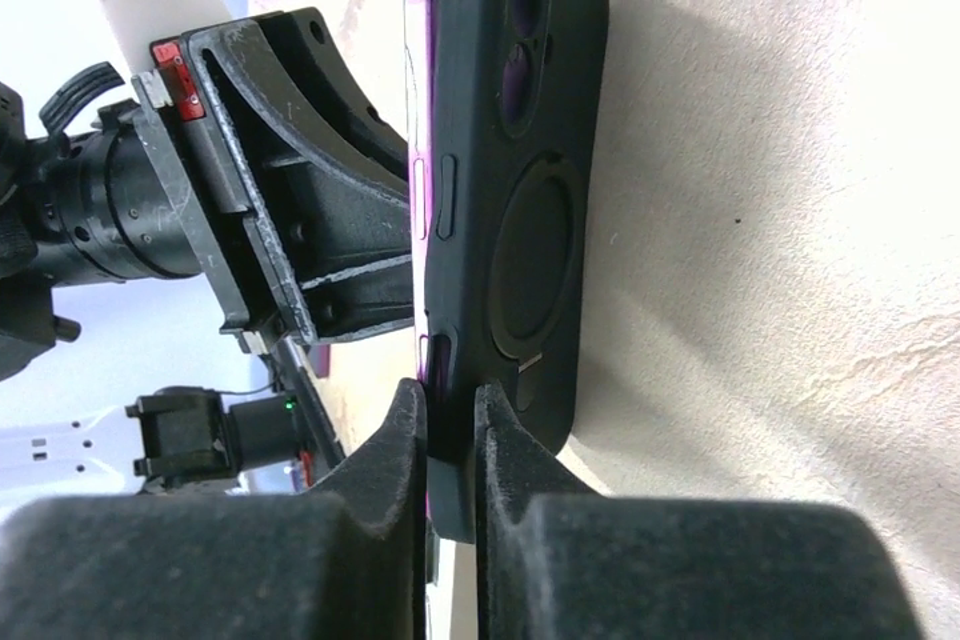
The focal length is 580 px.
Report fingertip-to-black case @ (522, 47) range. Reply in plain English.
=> The black case @ (522, 47) lies roughly 8.2cm from the fingertips.
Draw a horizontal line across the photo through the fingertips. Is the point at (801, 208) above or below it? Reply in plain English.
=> In the photo, the point at (801, 208) is above the fingertips.
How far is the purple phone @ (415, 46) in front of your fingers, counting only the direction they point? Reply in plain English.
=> The forward offset of the purple phone @ (415, 46) from the gripper's fingertips along the gripper's axis is 4.0cm.
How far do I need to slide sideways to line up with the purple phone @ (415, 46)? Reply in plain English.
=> I need to move sideways to line up with the purple phone @ (415, 46), and the move is 0.8cm to the left.
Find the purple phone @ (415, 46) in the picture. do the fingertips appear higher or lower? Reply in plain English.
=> In the picture, the fingertips appear lower than the purple phone @ (415, 46).
